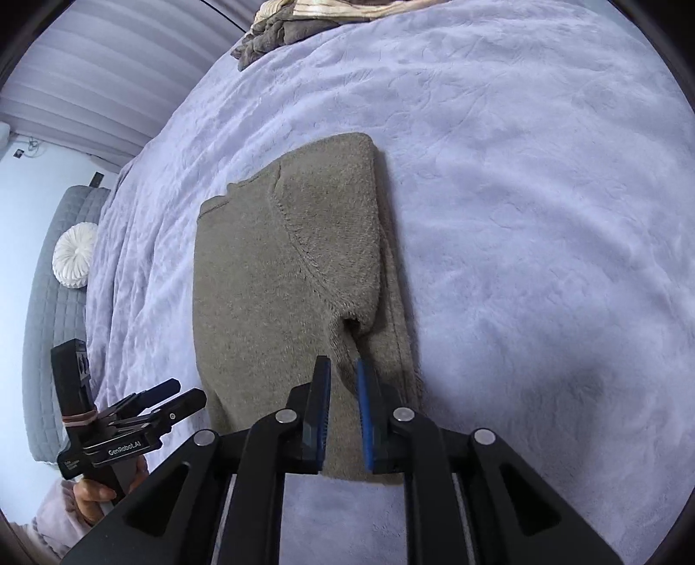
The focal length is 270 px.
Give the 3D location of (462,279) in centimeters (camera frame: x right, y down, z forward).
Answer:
(7.3, -1.0, 15.1)

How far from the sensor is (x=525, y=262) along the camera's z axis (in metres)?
0.126

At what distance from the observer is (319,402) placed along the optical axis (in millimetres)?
85

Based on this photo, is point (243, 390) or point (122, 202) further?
point (122, 202)

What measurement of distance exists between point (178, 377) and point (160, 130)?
6.383 ft

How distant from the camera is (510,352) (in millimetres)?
122

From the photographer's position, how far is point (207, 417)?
23.9cm

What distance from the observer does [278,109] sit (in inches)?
11.47

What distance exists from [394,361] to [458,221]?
98mm

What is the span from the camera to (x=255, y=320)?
20.6cm

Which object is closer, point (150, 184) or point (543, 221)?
point (543, 221)

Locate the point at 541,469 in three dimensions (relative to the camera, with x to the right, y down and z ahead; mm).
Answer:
(108, 94, 92)

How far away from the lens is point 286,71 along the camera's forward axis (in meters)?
0.306

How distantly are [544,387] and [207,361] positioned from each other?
0.266 metres

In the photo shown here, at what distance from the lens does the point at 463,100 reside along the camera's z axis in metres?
0.159

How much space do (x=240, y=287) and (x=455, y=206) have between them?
18.3cm

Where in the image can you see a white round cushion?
(73, 254)

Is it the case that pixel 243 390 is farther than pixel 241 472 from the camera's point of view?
Yes
